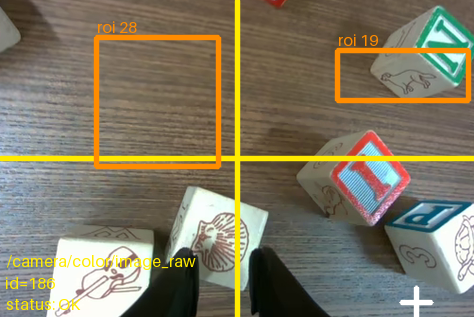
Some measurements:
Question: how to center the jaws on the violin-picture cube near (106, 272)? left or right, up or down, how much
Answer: left 4.1 centimetres and down 0.9 centimetres

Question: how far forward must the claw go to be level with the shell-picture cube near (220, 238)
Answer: approximately 1.5 centimetres

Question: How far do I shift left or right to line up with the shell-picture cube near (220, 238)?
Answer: left 0.2 centimetres

